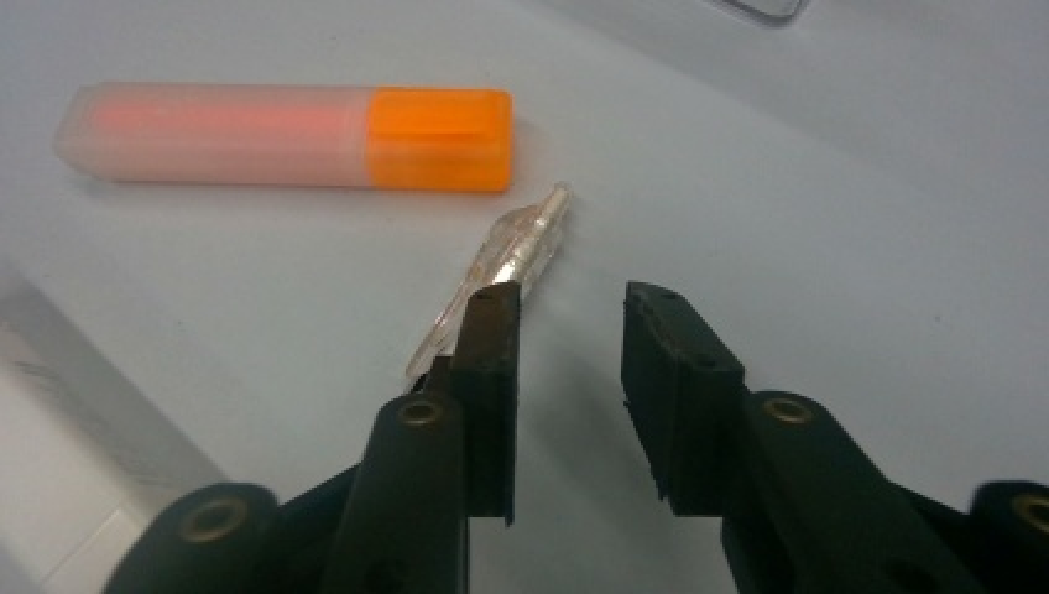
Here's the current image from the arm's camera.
How far do you reckon the orange-capped highlighter at (285, 137) is from the white rectangular block at (48, 456)? -> Straight line: 8.2 cm.
Need to know the nearer one: the white rectangular block or the orange-capped highlighter. -> The white rectangular block is closer to the camera.
1 cm: is the orange-capped highlighter wider than that? -> yes
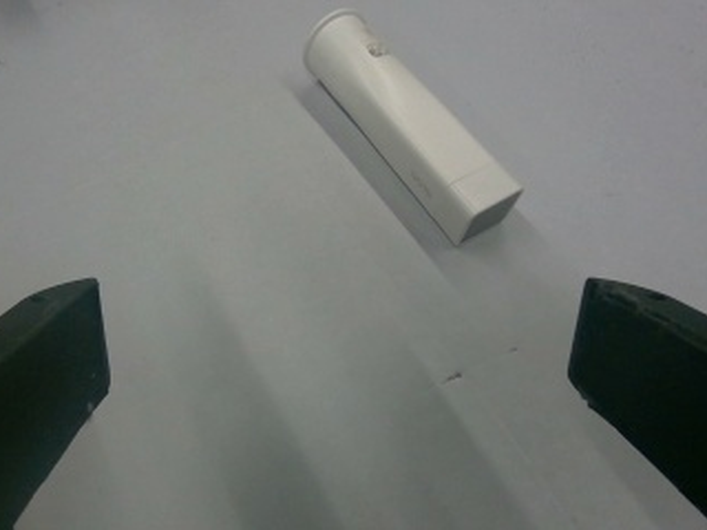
6 cm: is the tube wider than that? -> no
